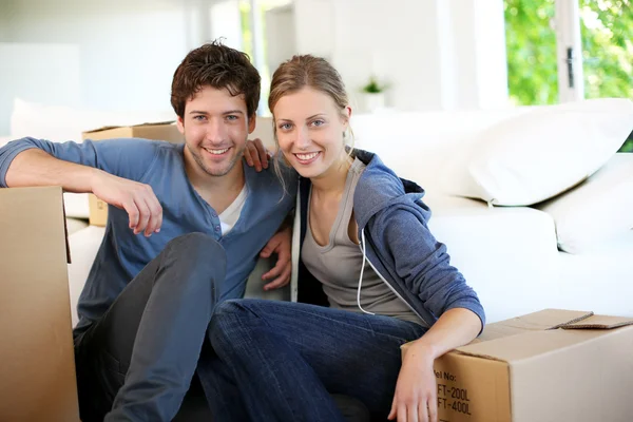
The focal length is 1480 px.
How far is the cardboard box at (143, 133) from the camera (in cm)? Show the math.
Opposite edges: (104, 126), (104, 226)
Physical size ≈ 21.0 cm
Size in the image = 226 - 126 = 100 px
Distance = focal length × physical size / size in the image = 1480 × 21.0 / 100 = 310.8 cm
